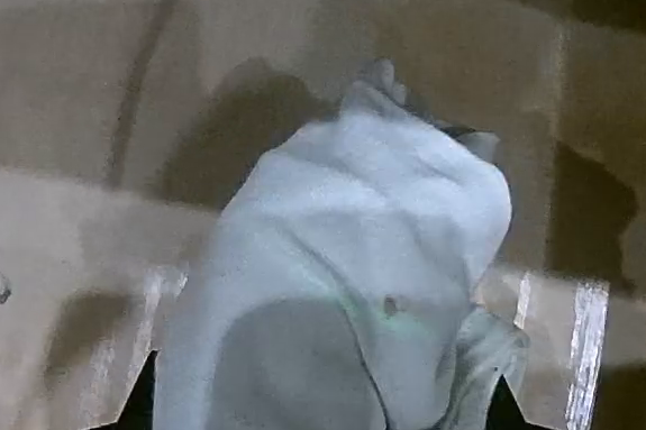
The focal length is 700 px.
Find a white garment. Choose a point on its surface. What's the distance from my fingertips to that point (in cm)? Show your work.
Where the fingertips would meet: pixel (327, 384), depth ≈ 12.9 cm
White garment: pixel (326, 371), depth ≈ 9.4 cm
Ahead = object depth − fingertip depth = 9.4 − 12.9 = -3.5 cm
Right of the fingertips ≈ 0.0 cm
Down from the fingertips ≈ -1.2 cm
Total distance = √(ahead² + right² + down²) = √((-3.5)² + 0.0² + (-1.2)²) = 3.7 cm
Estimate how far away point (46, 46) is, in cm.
24.5
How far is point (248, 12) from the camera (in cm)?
23.9
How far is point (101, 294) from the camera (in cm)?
21.9
